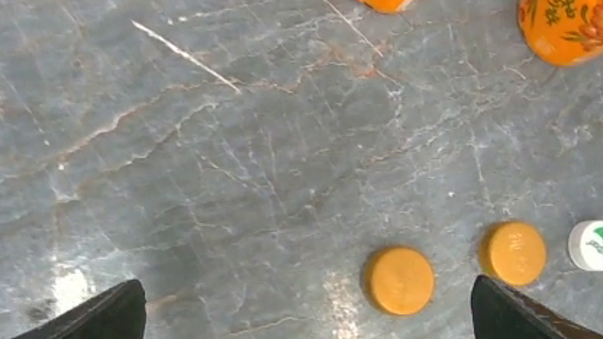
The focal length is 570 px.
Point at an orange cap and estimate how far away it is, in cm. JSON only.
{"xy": [397, 271], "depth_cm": 32.0}
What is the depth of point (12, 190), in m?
0.286
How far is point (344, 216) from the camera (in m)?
0.327
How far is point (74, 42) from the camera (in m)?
0.298
